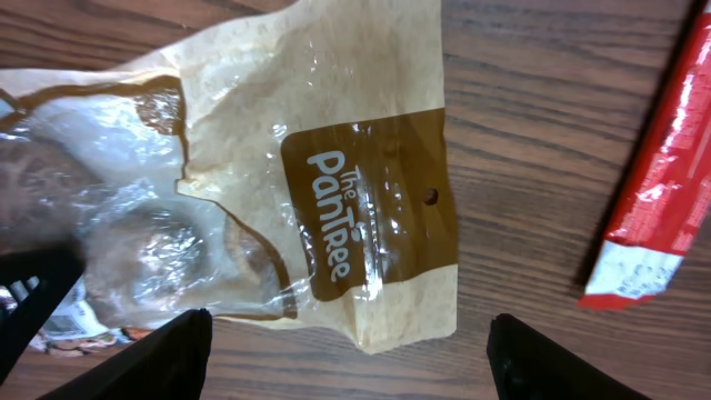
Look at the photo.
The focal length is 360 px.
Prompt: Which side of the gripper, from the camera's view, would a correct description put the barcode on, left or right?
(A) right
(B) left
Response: B

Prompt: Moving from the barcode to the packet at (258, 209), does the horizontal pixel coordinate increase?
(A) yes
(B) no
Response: A

